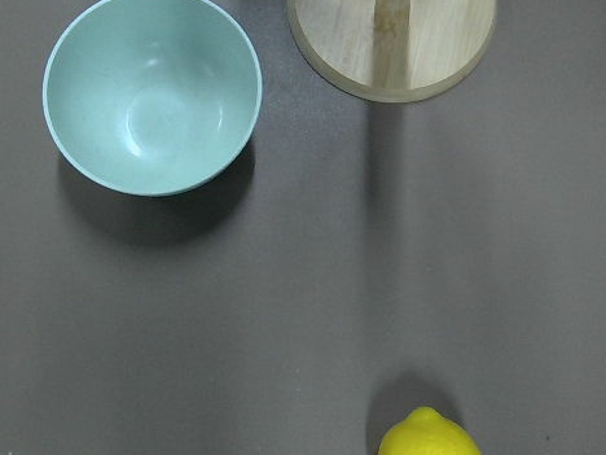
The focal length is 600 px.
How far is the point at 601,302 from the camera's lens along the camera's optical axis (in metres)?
0.413

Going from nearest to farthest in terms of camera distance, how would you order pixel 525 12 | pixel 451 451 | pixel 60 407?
pixel 451 451 < pixel 60 407 < pixel 525 12

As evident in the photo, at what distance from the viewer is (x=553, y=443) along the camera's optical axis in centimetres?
39.4

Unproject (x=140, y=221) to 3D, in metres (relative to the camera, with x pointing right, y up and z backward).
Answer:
(-0.111, 0.004, -0.401)

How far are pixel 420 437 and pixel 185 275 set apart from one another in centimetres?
17.7

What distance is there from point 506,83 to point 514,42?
3.3 centimetres

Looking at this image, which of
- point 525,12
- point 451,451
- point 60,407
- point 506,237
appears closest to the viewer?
point 451,451

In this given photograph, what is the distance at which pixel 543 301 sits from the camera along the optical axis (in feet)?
1.346

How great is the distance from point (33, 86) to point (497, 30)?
336mm

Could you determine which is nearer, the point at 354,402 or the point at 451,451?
the point at 451,451

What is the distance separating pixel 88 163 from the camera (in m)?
0.362

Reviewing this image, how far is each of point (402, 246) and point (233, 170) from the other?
0.126 metres

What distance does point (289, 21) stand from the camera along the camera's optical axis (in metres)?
0.433

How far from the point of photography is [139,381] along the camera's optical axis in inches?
15.04

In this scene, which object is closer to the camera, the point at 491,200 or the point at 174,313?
the point at 174,313

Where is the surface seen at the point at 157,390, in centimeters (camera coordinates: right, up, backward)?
(-9.4, -10.6, -38.2)

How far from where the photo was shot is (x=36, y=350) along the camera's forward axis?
0.381 metres

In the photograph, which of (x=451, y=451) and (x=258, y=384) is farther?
(x=258, y=384)

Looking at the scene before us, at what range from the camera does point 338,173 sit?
0.417m

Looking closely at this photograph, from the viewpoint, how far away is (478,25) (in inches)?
17.00

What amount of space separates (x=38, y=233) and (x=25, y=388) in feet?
0.333

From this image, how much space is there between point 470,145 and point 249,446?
0.252 meters

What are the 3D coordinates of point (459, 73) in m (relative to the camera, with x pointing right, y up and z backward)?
(0.108, 0.108, -0.427)
